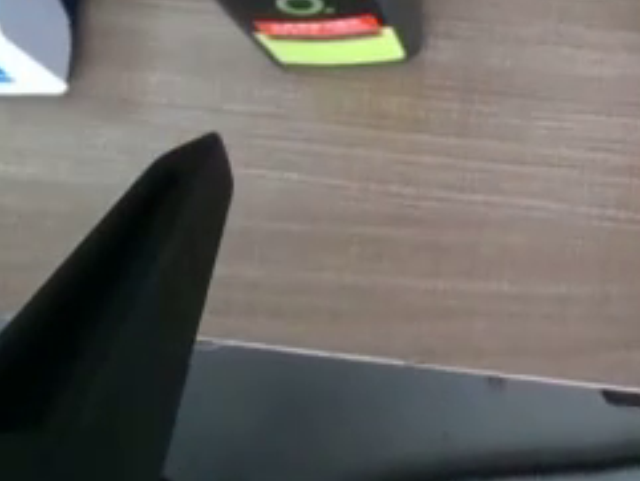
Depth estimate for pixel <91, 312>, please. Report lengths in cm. 10
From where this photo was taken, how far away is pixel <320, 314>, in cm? 35
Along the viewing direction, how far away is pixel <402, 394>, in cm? 110
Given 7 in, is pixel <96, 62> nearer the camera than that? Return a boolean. False
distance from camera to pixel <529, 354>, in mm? 330
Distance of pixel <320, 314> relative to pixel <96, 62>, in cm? 15
